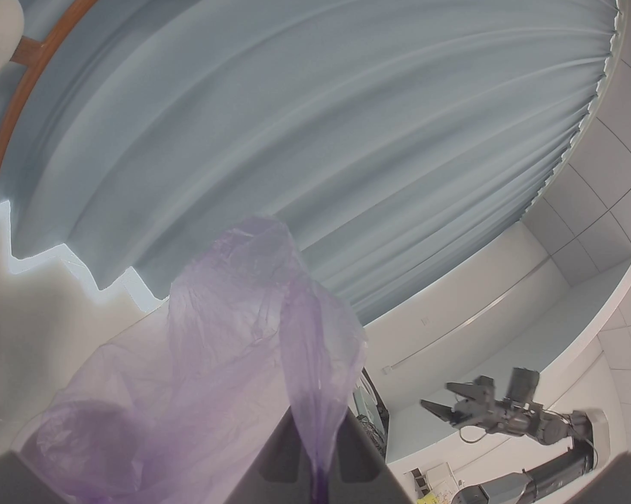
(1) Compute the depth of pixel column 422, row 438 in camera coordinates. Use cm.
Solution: Maybe 115.2 cm.
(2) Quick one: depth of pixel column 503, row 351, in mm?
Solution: I'd say 1772 mm.
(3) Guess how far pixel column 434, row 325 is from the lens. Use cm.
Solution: Somewhere near 216.2 cm.
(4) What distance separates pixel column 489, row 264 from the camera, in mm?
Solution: Close to 2115 mm.
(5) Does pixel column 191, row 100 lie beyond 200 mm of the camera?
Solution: yes
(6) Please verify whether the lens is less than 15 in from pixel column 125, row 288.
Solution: no
